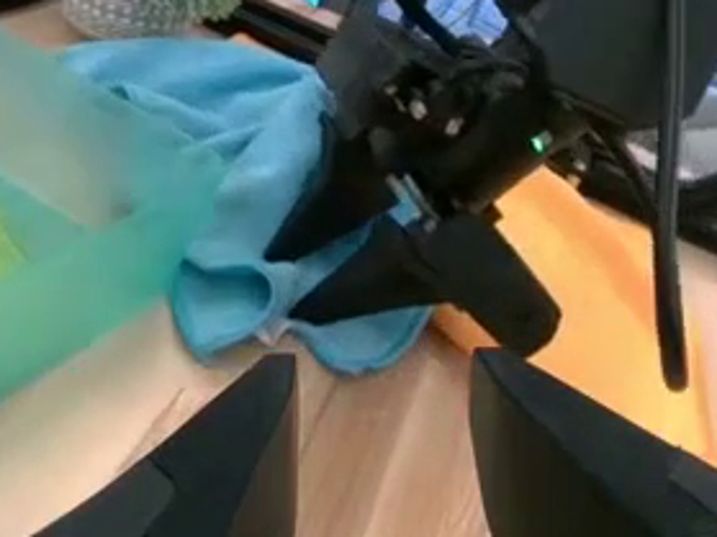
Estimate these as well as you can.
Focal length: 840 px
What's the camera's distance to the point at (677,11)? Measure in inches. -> 10.6 inches
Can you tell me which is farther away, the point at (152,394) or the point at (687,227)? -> the point at (687,227)
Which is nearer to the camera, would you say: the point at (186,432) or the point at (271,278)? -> the point at (186,432)
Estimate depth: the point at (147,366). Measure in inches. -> 13.0 inches
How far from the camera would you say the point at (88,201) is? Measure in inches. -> 15.1 inches
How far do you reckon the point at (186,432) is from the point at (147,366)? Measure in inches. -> 10.3 inches
